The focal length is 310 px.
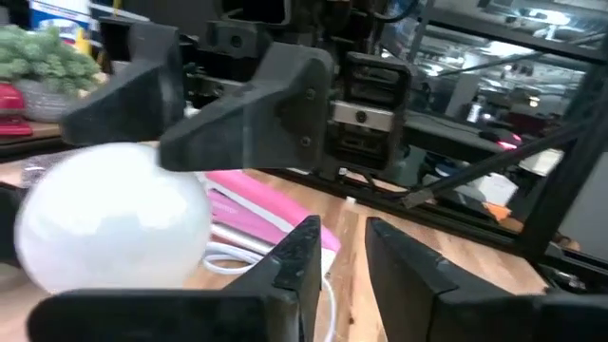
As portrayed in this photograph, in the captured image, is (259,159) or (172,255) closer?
(172,255)

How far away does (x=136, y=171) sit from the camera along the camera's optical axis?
0.314ft

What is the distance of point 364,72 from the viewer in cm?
14.3

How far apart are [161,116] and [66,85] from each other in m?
0.462

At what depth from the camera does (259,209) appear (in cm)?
30.7

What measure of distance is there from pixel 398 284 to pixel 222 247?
0.828ft

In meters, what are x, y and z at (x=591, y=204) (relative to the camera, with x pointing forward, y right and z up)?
(0.919, 0.859, -0.092)

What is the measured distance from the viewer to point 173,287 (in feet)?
0.345

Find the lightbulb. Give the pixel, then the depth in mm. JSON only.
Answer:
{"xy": [113, 223], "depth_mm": 90}

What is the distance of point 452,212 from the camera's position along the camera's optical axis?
554 mm

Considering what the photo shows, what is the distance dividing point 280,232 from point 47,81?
434mm

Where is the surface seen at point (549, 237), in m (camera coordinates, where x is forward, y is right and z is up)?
(0.472, 0.376, -0.099)

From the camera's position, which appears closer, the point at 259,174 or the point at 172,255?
the point at 172,255

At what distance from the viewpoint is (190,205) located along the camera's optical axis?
0.337ft

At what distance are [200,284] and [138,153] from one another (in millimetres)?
195

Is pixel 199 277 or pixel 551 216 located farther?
pixel 551 216

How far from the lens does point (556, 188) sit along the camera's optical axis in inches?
17.91

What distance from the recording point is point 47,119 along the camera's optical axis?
0.478 m
